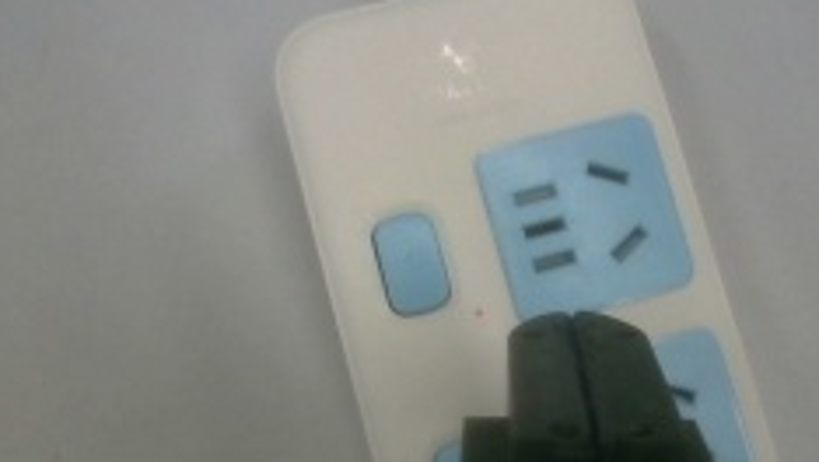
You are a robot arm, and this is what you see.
A ruler laid along the blue switch button at pixel (407, 246) would read about 18 mm.
The blue switch button at pixel (407, 246) is roughly 11 mm across.
The distance separating the blue switch button at pixel (407, 246) and the power strip at pixel (491, 159) is roughly 22 mm.
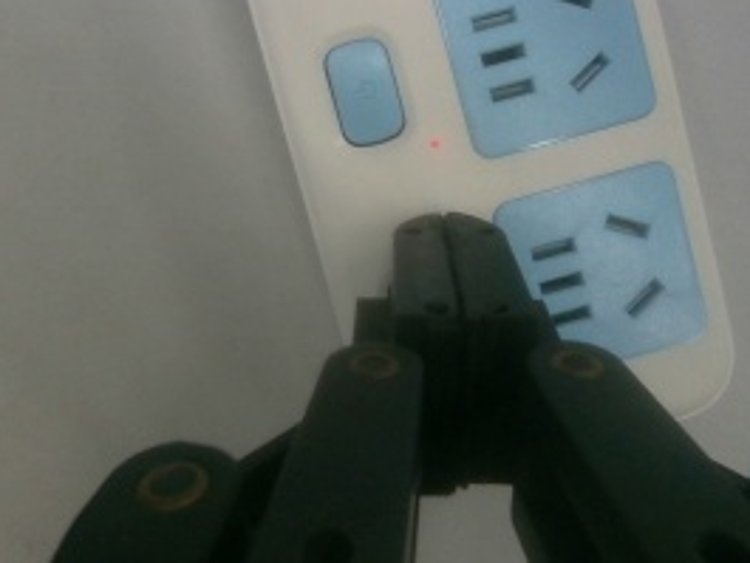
The distance separating the power strip at pixel (465, 41) and the blue switch button at pixel (363, 89) is roughly 20 mm.
